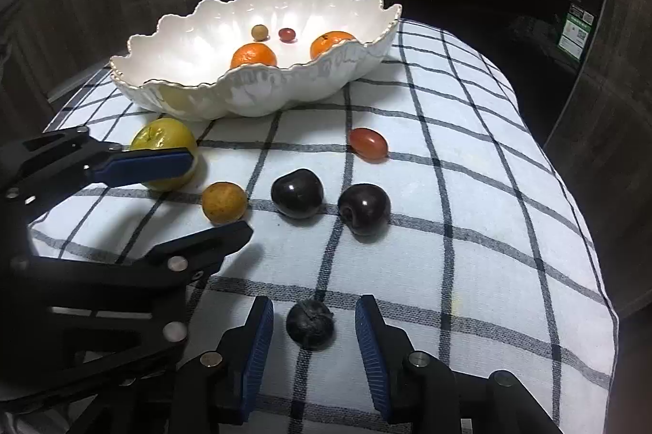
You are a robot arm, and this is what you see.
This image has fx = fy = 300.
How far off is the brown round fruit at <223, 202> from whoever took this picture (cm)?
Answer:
approx. 15 cm
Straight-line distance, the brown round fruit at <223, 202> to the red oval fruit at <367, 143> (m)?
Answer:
approx. 0.10 m
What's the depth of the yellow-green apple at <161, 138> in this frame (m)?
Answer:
approx. 0.16 m
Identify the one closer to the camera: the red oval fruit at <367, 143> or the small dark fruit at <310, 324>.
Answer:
the small dark fruit
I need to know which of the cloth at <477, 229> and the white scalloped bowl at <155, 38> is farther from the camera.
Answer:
the white scalloped bowl
